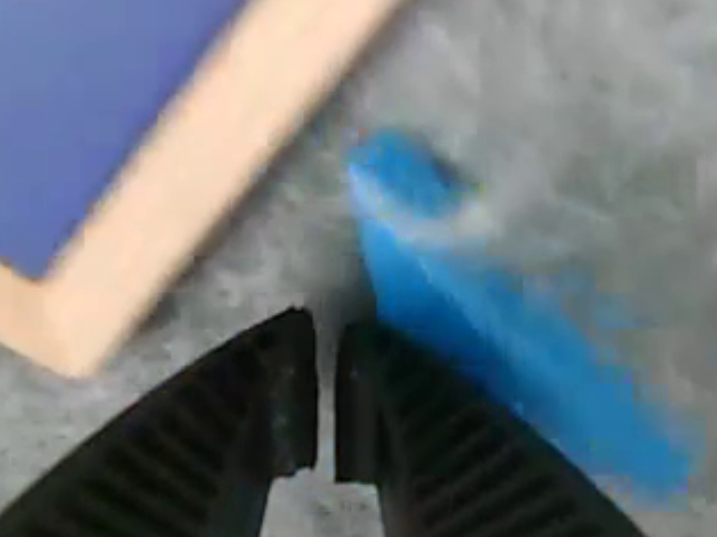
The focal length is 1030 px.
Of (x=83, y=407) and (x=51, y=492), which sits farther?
(x=83, y=407)

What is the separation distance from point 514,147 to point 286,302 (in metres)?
0.03

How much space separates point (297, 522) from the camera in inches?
5.69

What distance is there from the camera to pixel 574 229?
0.393 ft

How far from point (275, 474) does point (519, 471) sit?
30 mm

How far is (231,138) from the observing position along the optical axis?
10.7 centimetres

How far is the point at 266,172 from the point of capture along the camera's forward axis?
118 mm

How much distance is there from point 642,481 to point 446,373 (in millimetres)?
35

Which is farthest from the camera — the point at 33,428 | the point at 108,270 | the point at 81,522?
the point at 33,428

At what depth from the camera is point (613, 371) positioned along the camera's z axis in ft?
0.42

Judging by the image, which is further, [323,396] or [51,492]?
[323,396]

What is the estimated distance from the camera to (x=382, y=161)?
115 mm

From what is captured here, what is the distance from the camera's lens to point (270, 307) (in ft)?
0.42

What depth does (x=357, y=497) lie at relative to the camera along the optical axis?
14.2 centimetres

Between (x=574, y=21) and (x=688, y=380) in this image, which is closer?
(x=574, y=21)

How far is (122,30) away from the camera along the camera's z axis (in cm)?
10.3

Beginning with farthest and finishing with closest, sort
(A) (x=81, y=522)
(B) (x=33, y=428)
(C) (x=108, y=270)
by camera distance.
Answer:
(B) (x=33, y=428)
(C) (x=108, y=270)
(A) (x=81, y=522)

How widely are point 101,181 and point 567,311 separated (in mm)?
57

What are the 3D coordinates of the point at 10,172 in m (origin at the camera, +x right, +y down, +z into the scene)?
(-0.037, -0.010, 0.112)

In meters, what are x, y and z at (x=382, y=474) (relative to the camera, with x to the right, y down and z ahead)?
(0.003, 0.022, 0.113)

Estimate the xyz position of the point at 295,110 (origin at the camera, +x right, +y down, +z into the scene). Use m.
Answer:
(-0.006, -0.016, 0.105)
